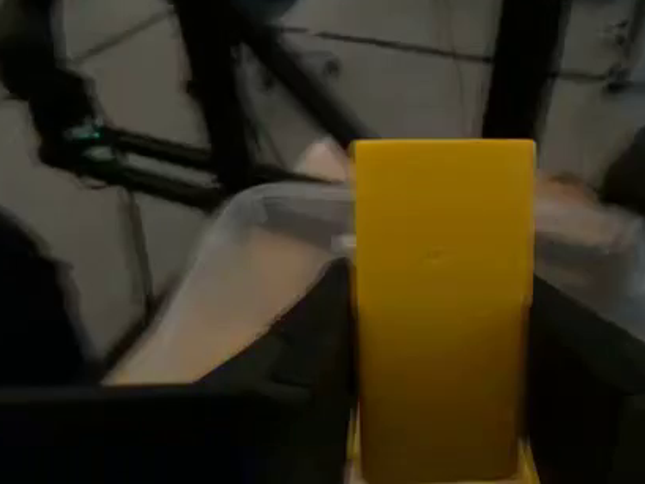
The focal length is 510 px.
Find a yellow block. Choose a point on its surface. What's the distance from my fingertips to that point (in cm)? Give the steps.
Where the fingertips would meet: at (436, 289), depth ≈ 10.9 cm
Yellow block: at (443, 295), depth ≈ 8.6 cm
Ahead = object depth − fingertip depth = 8.6 − 10.9 = -2.3 cm
Right of the fingertips ≈ -0.1 cm
Down from the fingertips ≈ -0.3 cm
Distance = √(ahead² + right² + down²) = √((-2.3)² + (-0.1)² + (-0.3)²) = 2.3 cm
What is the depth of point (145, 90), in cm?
203.0
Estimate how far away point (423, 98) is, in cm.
201.4
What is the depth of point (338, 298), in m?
0.088
